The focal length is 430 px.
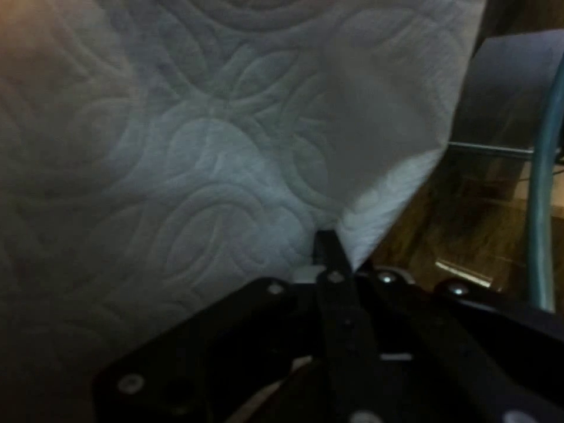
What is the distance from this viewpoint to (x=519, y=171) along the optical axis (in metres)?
0.281

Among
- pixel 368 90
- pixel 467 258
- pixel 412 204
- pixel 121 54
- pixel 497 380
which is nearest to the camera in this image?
pixel 497 380

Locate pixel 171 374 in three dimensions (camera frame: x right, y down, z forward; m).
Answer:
(-0.022, 0.033, 0.085)

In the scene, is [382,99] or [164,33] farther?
[382,99]

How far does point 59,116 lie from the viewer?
0.327 ft

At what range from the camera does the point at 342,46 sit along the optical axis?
0.140 metres

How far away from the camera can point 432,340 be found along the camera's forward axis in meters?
0.093

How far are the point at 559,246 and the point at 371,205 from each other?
0.293 metres

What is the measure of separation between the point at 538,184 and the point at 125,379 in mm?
189

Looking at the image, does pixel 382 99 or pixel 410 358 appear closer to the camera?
pixel 410 358

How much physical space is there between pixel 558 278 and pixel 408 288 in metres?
0.340

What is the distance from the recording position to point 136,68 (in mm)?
110

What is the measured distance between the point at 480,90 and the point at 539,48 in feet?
0.233

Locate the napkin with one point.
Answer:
[204,176]

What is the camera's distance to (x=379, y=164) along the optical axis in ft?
0.499

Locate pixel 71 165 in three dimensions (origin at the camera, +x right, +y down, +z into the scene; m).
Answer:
(-0.052, -0.011, 0.103)

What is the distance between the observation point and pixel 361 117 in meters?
0.147

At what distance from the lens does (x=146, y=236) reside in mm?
120
